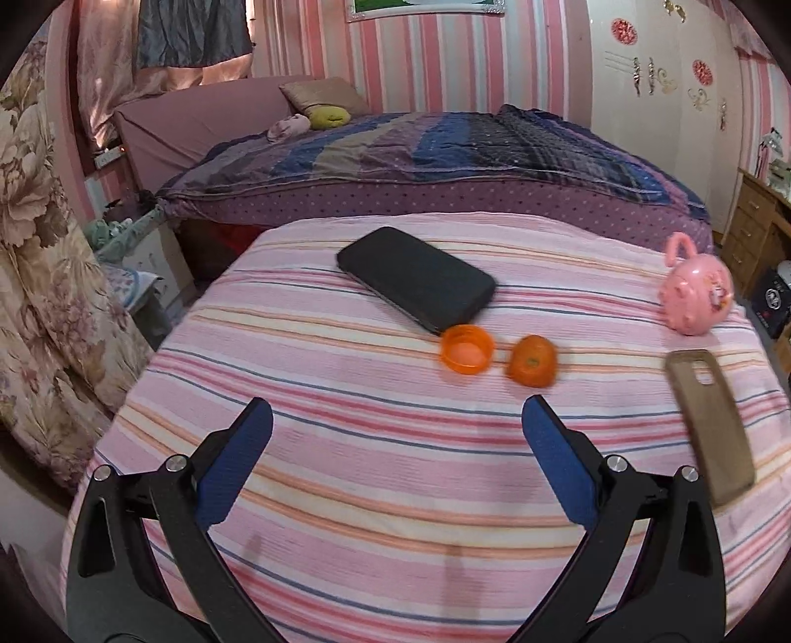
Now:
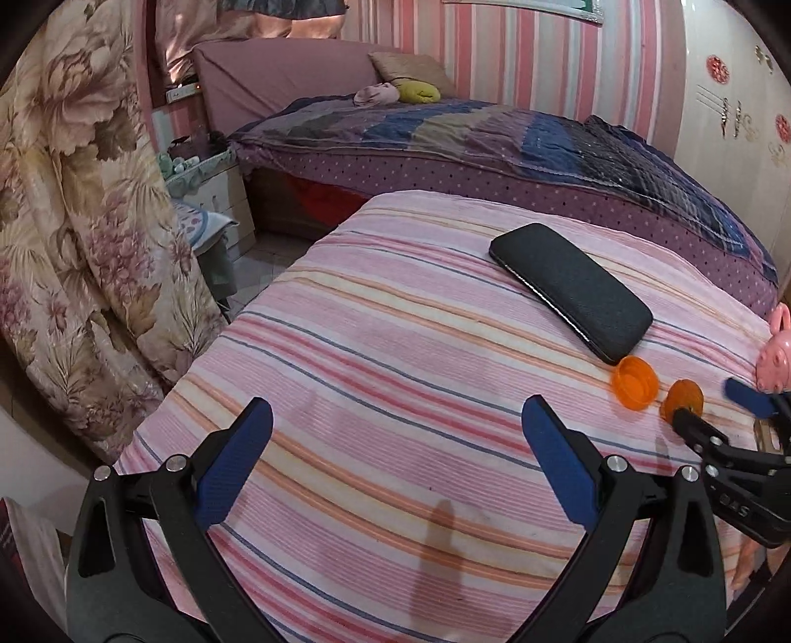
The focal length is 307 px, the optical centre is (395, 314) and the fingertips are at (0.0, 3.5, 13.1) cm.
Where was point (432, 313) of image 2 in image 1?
[281, 324]
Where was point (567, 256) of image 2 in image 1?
[406, 249]
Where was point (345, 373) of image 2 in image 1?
[219, 380]
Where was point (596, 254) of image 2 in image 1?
[439, 240]
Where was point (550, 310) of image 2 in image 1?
[383, 301]
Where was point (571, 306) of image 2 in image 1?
[403, 293]
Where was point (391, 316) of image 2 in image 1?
[250, 332]
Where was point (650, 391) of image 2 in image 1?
[486, 353]
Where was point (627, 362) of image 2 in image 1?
[456, 332]
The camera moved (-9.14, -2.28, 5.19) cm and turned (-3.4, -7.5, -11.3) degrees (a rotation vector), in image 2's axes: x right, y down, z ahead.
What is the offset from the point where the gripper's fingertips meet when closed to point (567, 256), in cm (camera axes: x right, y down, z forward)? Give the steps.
Same point in image 1: (406, 249)
Lens distortion: too large to triangulate
Depth by eye ≈ 24.2 cm
Right of the camera ≈ 15.5 cm
Down from the camera ≈ -5.3 cm
From the fingertips = (right, down, depth) - fingertips = (15.5, -5.3, 24.2) - (0.0, 3.5, 13.1) = (15.5, -8.8, 11.1) cm
Would closing now pinch that exact spot? no
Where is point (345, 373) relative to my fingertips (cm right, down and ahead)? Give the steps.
Same point in image 1: (219, 380)
Lens distortion: too large to triangulate
Depth by eye ≈ 18.4 cm
Right of the camera = (x - centre x) · depth / focal length = (345 - 395) · 18.4 / 307 = -3.0 cm
Down from the camera = (y - centre y) · depth / focal length = (373 - 314) · 18.4 / 307 = 3.5 cm
From the fingertips = (right, down, depth) - fingertips = (-3.0, 3.5, 18.4) - (0.0, 3.5, 13.1) = (-3.0, 0.0, 5.3) cm
Would closing now pinch that exact spot? no
